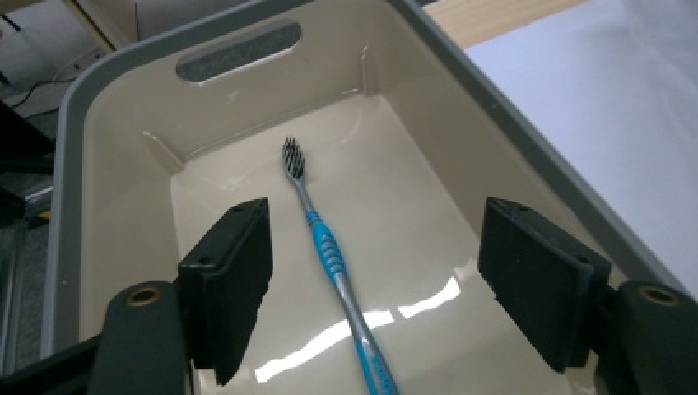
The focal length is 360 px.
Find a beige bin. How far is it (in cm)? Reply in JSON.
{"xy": [420, 144], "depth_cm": 23.6}
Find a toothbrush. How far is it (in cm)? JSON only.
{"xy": [374, 366], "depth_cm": 17.1}
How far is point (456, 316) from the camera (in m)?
0.19
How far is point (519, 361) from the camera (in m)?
0.17
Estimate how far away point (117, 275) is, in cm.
16.6
